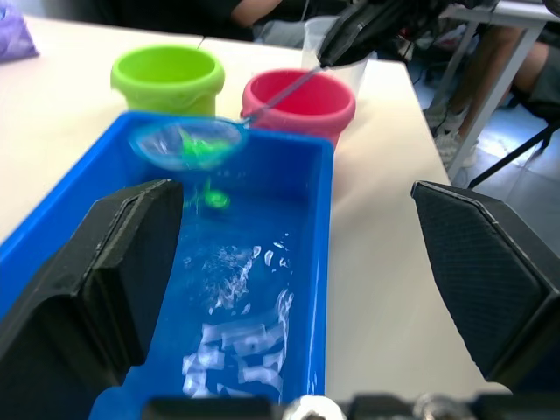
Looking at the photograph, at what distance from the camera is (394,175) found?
15.79 inches

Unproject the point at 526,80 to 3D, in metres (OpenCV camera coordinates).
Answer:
(0.739, -0.386, 1.005)

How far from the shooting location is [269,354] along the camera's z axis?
0.224 m

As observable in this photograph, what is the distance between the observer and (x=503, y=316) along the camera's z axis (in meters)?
0.064

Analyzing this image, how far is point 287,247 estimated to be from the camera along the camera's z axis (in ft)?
0.941

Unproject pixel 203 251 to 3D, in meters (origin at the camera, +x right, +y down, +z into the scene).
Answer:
(-0.059, 0.033, 0.277)

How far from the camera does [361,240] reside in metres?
0.312

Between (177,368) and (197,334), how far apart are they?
0.079 feet

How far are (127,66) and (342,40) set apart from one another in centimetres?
24.7

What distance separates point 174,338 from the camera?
0.229 metres

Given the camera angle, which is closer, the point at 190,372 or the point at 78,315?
the point at 78,315

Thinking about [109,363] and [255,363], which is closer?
[109,363]

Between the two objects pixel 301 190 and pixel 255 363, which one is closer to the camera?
pixel 255 363

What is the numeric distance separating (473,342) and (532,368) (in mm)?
12

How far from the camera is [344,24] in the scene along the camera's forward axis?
9.94 inches

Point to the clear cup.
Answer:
[353, 77]

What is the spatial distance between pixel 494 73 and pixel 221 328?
3.788 feet

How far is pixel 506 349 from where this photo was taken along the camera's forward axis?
0.064m
